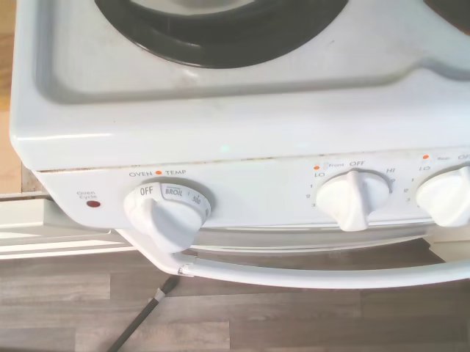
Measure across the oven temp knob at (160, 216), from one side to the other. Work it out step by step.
Real size ≈ 4.1 cm
Edges: (147, 234), (186, 186)
Size in the image = sqrt((186 - 147)^2 + (234 - 186)^2) = 62 px
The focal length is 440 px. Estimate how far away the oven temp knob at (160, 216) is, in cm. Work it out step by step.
Depth = focal length * real size / size in the image = 440 * 4.1 / 62 = 29.1 cm
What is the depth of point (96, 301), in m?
1.179
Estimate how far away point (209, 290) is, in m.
1.164
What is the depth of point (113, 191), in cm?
31.1
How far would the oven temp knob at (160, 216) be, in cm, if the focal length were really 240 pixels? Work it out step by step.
Depth = focal length * real size / size in the image = 240 * 4.1 / 62 = 15.9 cm
